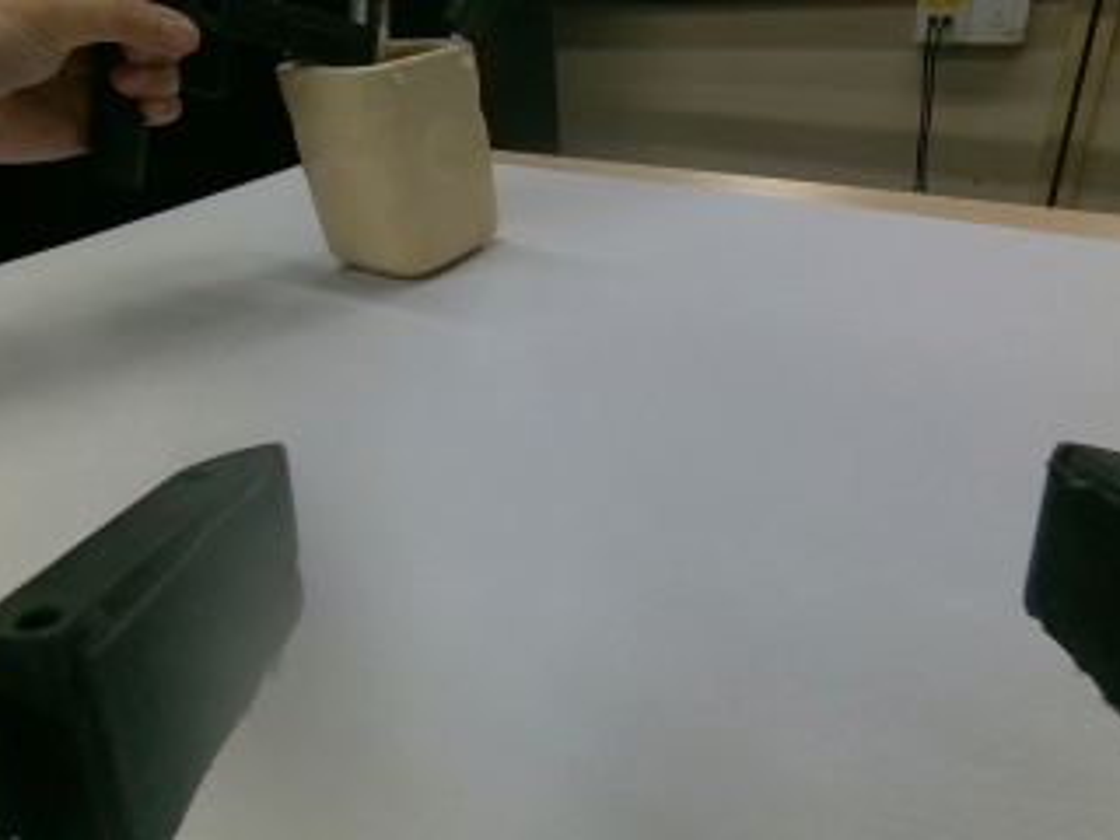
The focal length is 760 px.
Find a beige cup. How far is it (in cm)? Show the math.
Pixel: (386, 117)
Edge pixels: (375, 64), (417, 273)
Size in the image = √((417 − 375)² + (273 − 64)²) = 213 px
Real size ≈ 10.3 cm
Depth = focal length × real size ÷ size in the image = 760 × 10.3 ÷ 213 = 36.8 cm
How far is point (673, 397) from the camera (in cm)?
29.1
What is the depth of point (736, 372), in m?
0.301
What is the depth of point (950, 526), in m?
0.218
